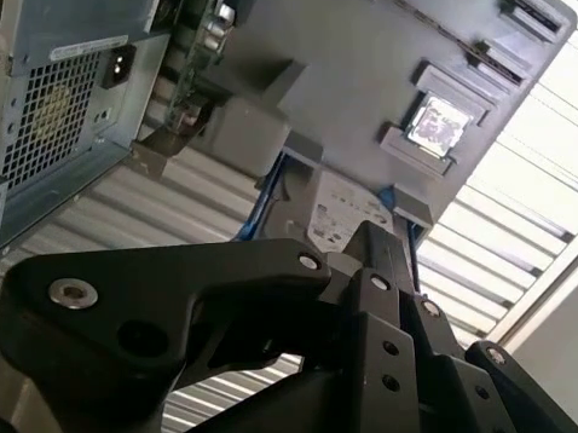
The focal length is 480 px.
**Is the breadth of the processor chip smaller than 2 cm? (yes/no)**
no

